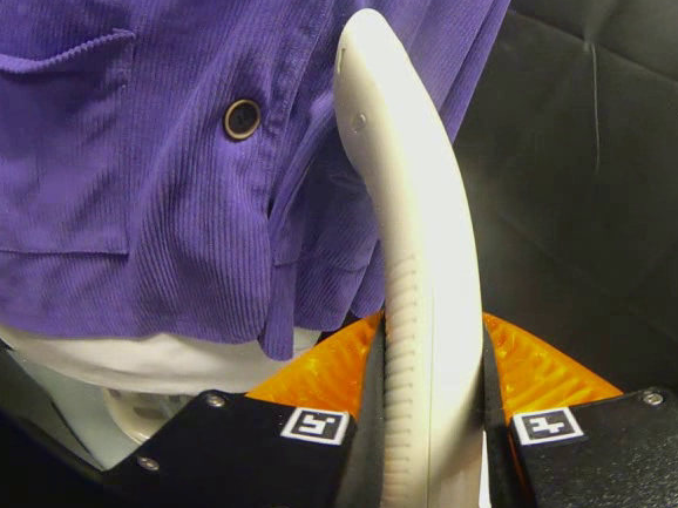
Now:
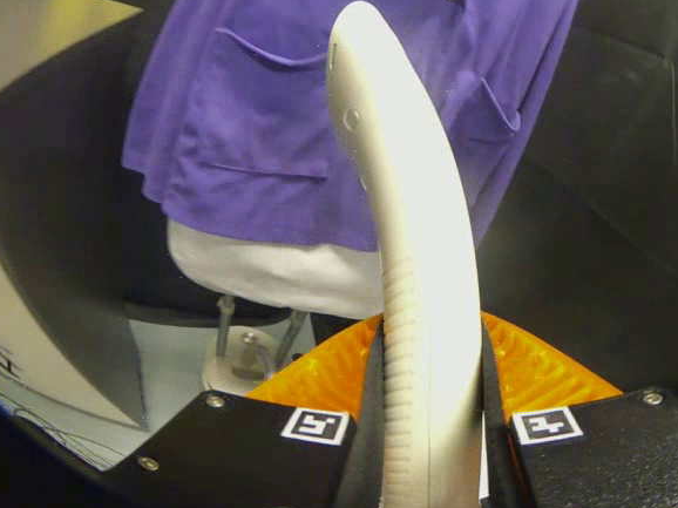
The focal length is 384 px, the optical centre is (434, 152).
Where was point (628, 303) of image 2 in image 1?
[549, 315]
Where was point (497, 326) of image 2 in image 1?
on the gripper
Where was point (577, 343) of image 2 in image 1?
hidden
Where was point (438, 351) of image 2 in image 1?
on the gripper
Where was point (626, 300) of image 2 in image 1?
[547, 312]
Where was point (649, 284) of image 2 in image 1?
[573, 294]
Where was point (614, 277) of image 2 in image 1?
[530, 287]
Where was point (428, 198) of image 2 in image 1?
moved
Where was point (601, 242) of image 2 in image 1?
[511, 248]
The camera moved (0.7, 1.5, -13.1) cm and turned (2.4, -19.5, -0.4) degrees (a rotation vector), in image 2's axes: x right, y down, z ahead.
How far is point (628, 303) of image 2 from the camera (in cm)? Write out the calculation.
In image 1: (549, 315)
Lens distortion: too large to triangulate
Depth ≈ 56.8 cm
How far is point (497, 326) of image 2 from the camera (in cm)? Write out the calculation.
In image 1: it moves with the camera, so can't triangulate
Depth ≈ 11.8 cm
